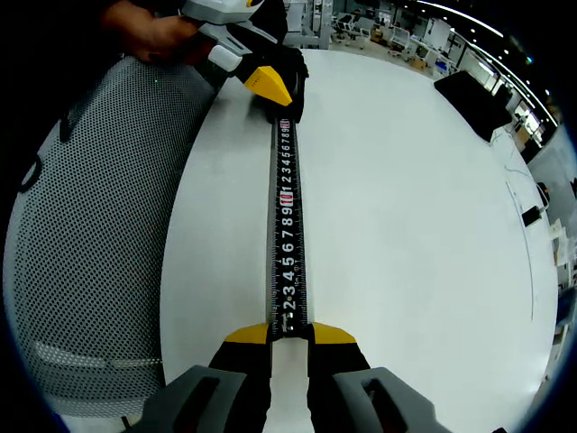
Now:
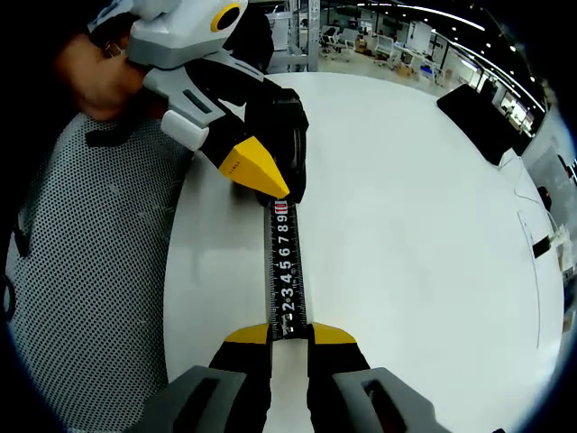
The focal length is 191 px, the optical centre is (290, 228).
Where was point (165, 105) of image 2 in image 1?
[214, 44]
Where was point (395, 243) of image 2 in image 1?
[376, 161]
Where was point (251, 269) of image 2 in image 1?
[256, 164]
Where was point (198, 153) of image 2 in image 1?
[220, 98]
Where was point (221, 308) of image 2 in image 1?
[227, 190]
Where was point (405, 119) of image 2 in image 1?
[399, 91]
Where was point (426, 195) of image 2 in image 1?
[408, 139]
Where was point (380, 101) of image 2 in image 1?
[379, 76]
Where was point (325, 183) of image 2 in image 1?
[321, 118]
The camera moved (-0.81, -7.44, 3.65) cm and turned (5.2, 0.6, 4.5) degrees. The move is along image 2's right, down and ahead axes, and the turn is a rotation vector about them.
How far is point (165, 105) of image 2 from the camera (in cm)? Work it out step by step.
Same point in image 1: (214, 44)
Lens distortion: too large to triangulate
Depth ≈ 7.8 cm
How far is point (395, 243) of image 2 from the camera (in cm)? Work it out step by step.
Same point in image 1: (376, 161)
Lens distortion: too large to triangulate
Depth ≈ 15.0 cm
